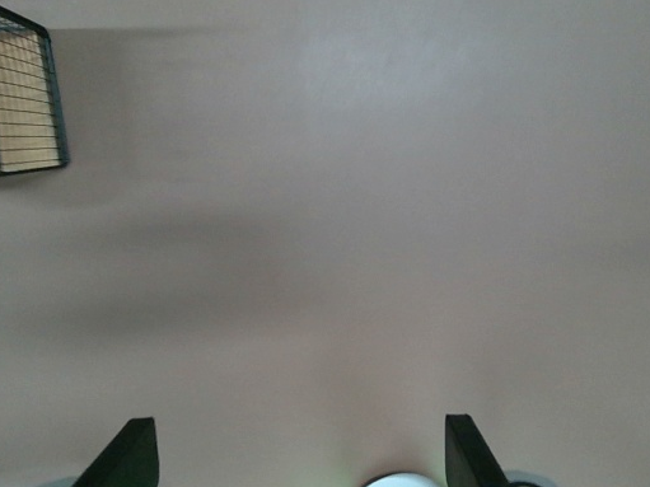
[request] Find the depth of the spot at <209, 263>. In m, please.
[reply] The z-distance from the camera to the spot at <209, 263> is 0.646 metres.
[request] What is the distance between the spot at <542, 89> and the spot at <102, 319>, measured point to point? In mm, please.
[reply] The real-world distance between the spot at <542, 89> and the spot at <102, 319> is approximately 647 millimetres.
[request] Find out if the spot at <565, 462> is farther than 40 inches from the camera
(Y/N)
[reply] N.
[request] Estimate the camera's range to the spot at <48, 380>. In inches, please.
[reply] The camera sees the spot at <48, 380> at a depth of 26.3 inches.
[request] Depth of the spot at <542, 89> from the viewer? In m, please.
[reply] The spot at <542, 89> has a depth from the camera of 0.623 metres.
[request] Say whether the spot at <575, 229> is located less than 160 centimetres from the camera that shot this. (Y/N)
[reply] Y.
